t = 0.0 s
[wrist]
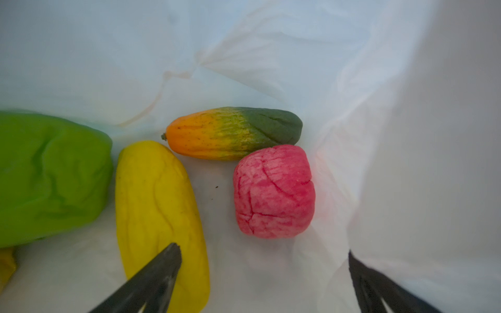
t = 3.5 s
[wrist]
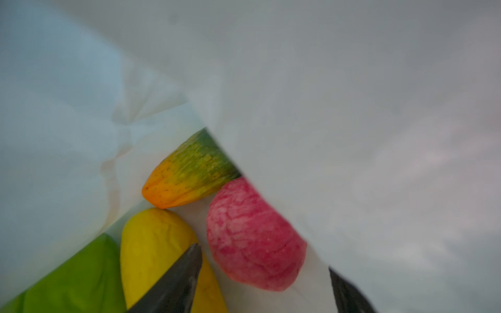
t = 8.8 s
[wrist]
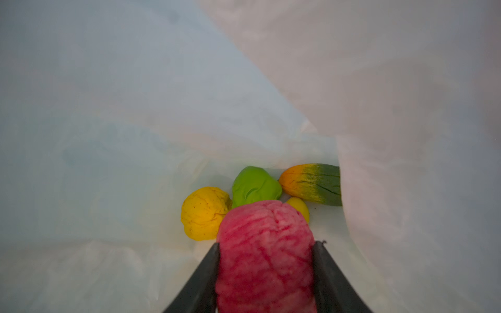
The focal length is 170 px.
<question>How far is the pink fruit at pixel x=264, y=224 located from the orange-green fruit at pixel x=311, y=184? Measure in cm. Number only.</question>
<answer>17.0</answer>
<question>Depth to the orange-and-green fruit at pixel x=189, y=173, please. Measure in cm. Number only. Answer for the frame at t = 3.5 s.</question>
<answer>13.6</answer>
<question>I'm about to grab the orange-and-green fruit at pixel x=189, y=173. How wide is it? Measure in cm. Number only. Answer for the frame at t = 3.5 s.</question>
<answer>4.5</answer>
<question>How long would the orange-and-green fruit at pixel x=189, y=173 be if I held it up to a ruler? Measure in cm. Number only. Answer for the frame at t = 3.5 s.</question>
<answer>6.8</answer>
